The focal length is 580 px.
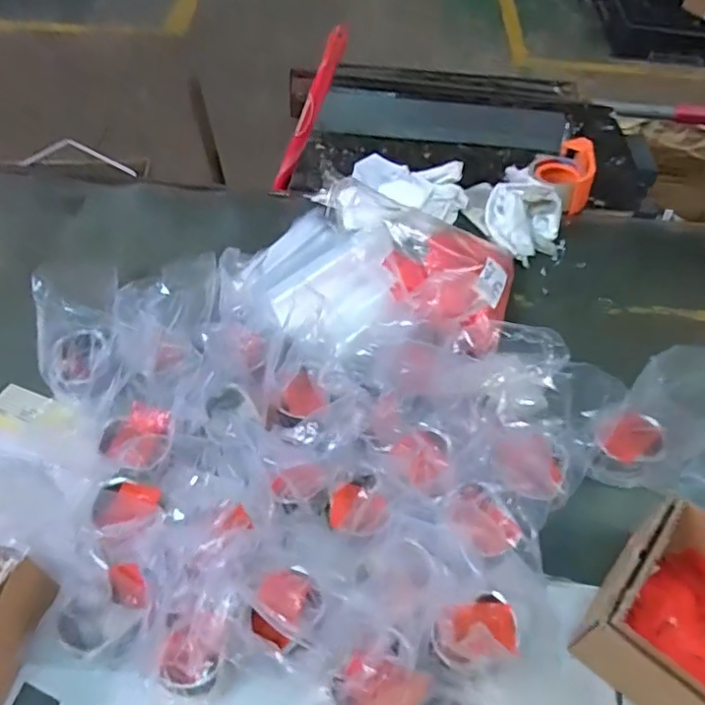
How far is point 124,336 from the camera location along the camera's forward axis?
599mm

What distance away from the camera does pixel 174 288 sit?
614mm

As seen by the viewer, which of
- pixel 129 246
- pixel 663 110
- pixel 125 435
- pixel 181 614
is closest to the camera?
pixel 181 614

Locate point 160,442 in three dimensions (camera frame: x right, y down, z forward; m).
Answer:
(-0.186, 0.087, 0.564)

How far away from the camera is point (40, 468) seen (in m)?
0.595

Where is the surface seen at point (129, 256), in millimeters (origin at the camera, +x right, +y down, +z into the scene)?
(-312, -134, 814)

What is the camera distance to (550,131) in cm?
98.7

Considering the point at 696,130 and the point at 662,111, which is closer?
the point at 662,111

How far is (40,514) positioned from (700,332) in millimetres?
780

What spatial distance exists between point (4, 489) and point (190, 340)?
0.226 meters

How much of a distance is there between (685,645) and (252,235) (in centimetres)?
73.5

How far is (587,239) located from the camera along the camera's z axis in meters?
0.845

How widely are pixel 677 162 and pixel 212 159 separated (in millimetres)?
1058

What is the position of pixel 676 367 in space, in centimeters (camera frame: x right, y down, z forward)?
(32.2, 1.5, 57.6)

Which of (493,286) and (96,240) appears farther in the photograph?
(96,240)

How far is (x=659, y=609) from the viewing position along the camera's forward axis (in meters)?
0.481

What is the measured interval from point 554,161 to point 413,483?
0.626 meters

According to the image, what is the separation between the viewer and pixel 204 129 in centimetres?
120.5

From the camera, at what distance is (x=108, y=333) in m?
0.591

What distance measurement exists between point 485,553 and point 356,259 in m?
0.407

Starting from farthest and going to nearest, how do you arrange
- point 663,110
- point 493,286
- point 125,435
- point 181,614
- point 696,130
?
point 696,130 > point 663,110 > point 493,286 > point 125,435 > point 181,614

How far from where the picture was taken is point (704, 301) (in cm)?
82.3

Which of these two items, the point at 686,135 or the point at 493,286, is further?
the point at 686,135
